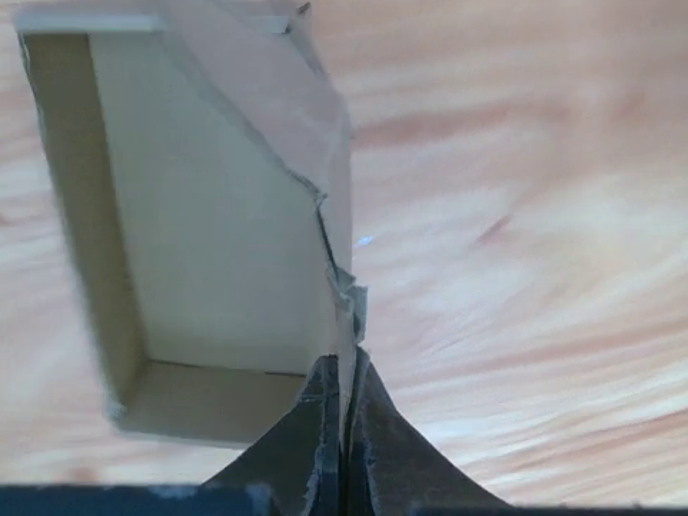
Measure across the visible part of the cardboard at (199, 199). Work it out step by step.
Real span ≈ 14.5 cm
Edges: (65, 231), (348, 164)
Span in pixels = sqrt((348 - 65)^2 + (231 - 164)^2) = 291 px
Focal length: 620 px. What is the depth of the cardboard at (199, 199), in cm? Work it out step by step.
Distance from the camera = focal length * real span / span in pixels = 620 * 14.5 / 291 = 30.9 cm
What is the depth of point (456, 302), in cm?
35.1
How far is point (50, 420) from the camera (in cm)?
32.5
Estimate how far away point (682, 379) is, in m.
0.381
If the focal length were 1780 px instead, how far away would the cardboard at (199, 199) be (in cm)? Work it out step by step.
Distance from the camera = focal length * real span / span in pixels = 1780 * 14.5 / 291 = 88.7 cm
